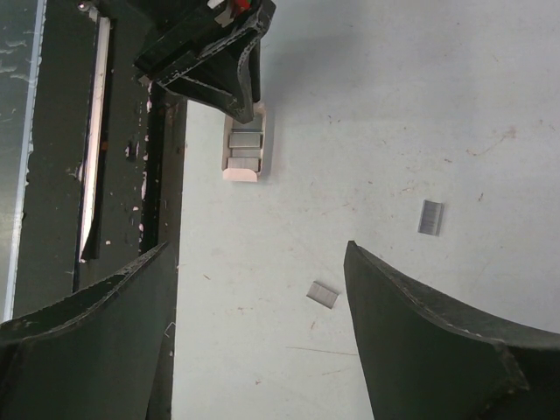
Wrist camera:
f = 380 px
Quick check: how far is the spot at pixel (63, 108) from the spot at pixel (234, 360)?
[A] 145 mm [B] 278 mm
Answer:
B
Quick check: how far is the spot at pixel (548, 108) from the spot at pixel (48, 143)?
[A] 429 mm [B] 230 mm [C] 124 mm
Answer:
A
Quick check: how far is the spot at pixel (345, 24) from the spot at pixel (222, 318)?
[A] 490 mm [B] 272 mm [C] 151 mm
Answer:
B
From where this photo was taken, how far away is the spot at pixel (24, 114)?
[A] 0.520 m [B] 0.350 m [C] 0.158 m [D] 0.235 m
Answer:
B
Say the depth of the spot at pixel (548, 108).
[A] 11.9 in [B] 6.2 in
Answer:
A
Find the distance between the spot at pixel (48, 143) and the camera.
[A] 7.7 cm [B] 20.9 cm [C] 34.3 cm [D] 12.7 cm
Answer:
C
